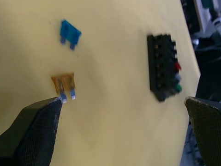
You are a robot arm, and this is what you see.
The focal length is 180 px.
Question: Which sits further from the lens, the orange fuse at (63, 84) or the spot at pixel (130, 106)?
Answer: the spot at pixel (130, 106)

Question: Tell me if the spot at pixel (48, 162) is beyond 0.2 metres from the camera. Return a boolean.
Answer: false

